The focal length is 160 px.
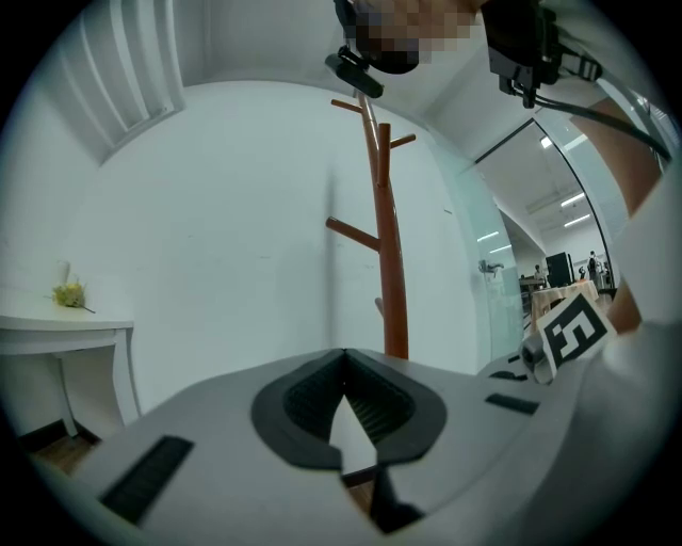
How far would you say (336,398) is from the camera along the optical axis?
0.093m

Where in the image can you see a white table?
[64, 332]

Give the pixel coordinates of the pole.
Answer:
(389, 240)
